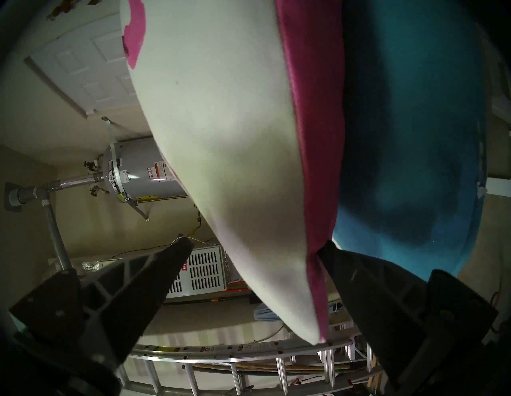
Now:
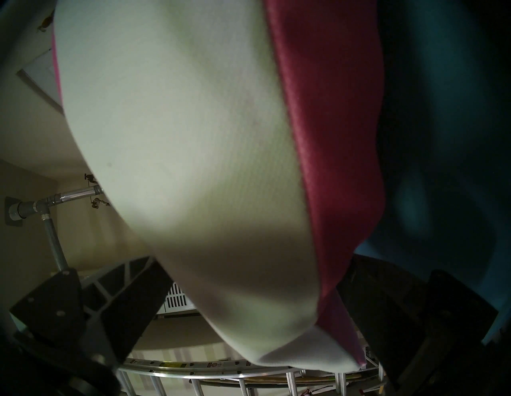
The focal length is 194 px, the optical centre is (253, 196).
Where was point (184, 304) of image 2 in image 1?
[180, 290]
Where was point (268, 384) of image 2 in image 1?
[259, 371]
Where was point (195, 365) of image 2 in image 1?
[188, 349]
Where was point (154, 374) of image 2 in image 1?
[148, 358]
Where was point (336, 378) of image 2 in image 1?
[325, 367]
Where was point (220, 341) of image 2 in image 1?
[214, 327]
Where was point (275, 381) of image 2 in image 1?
[266, 368]
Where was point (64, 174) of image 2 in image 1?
[64, 161]
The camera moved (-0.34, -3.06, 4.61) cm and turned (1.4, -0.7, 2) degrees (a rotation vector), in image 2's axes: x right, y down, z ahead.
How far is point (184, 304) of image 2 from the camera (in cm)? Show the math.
Same point in image 1: (180, 290)
Lens distortion: too large to triangulate
Estimated depth: about 139.7 cm
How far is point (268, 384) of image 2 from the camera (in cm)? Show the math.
Same point in image 1: (259, 371)
Lens distortion: too large to triangulate
Estimated depth: about 121.7 cm
